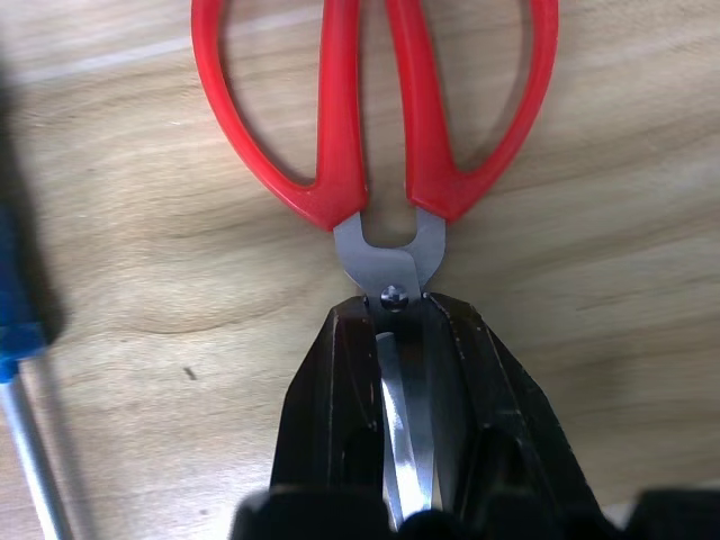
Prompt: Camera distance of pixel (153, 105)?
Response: Close to 0.112 meters.

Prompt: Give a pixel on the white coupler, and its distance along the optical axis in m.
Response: This photo doesn't show any white coupler.

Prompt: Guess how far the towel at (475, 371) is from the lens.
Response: I don't see any towel in this image.

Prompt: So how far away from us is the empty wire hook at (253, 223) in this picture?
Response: I can't answer that: there isn't an empty wire hook in the photo.

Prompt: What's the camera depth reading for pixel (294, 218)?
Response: Maybe 0.110 meters.

